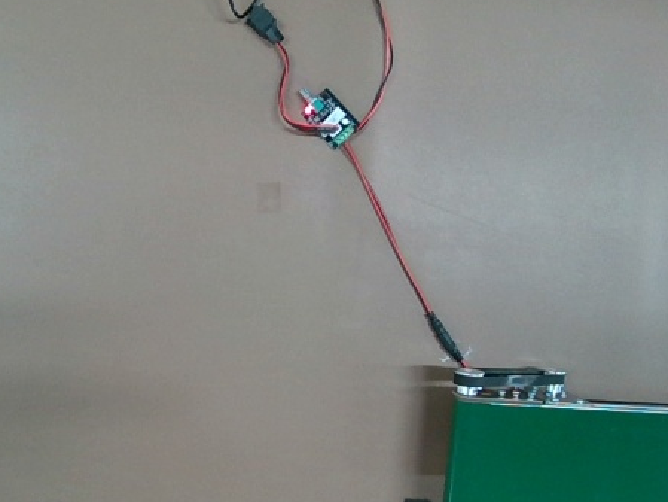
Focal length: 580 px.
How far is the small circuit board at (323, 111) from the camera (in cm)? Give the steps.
Physical size ≈ 6.4 cm
Opposite edges: (304, 89), (347, 138)
Size in the image = sqrt((347 - 304)^2 + (138 - 89)^2) = 65 px
Distance = focal length * physical size / size in the image = 580 * 6.4 / 65 = 57.1 cm
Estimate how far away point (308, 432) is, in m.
0.60
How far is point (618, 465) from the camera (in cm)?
54.7
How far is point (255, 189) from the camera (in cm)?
56.7
